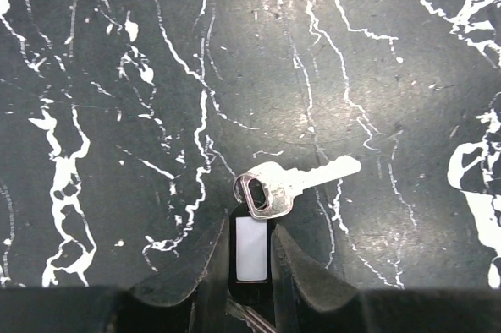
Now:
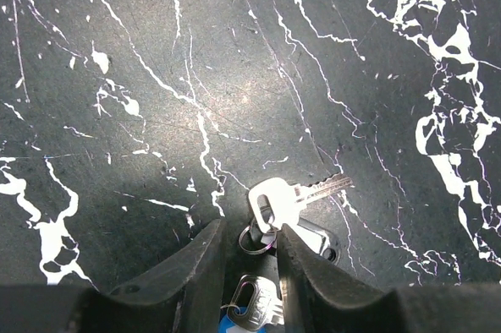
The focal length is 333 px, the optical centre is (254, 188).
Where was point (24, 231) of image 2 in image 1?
[46, 160]
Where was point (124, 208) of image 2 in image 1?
[121, 162]
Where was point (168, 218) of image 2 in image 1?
[155, 181]
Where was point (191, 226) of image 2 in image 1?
[173, 194]
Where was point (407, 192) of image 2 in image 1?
[420, 226]
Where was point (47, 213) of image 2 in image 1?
[65, 150]
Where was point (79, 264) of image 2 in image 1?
[78, 199]
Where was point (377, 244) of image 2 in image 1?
[365, 273]
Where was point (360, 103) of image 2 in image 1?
[383, 111]
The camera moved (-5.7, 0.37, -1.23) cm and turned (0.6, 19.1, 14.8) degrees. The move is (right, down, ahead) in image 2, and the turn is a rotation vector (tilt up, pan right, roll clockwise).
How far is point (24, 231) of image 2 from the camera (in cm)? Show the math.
Same point in image 1: (46, 160)
Lens distortion: small
Without the rotation = (46, 160) rotated by (-0.6, -19.1, -14.8) degrees = (-157, 245)
Disparity in x = -157 - 24 = -181 px
Pixels from centre = -157 - 254 = -411 px
Depth = (focal length · move right - pixels from centre · move ahead) / disparity = (333 · (-5.7) - (-411) · (-1.23)) / (-181) = (-1898.1 - 505.53) / (-181) = -2403.63 / (-181) = 13.3 cm
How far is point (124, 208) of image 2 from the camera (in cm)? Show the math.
Same point in image 1: (121, 162)
Lens distortion: small
Without the rotation = (121, 162) rotated by (-0.6, -19.1, -14.8) degrees = (-35, 219)
Disparity in x = -35 - 124 = -159 px
Pixels from centre = -35 - 254 = -289 px
Depth = (focal length · move right - pixels from centre · move ahead) / disparity = (333 · (-5.7) - (-289) · (-1.23)) / (-159) = (-1898.1 - 355.47) / (-159) = -2253.57 / (-159) = 14.2 cm
